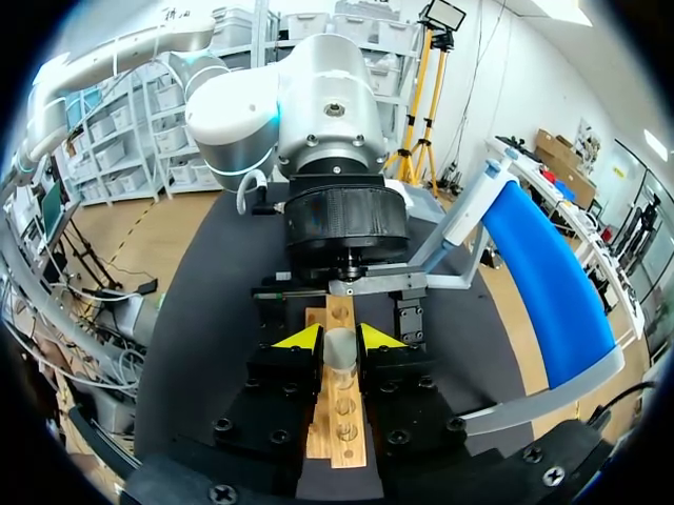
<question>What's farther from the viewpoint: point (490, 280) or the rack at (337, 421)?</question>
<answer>Point (490, 280).</answer>
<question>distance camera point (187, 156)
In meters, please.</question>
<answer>Roughly 1.850 meters.</answer>
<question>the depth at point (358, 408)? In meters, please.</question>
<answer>Roughly 0.187 meters.</answer>
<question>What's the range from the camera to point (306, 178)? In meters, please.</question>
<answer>Roughly 0.151 meters.</answer>
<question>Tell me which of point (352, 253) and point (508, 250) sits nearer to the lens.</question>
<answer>Point (352, 253).</answer>
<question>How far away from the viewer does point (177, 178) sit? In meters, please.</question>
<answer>Roughly 1.794 meters.</answer>
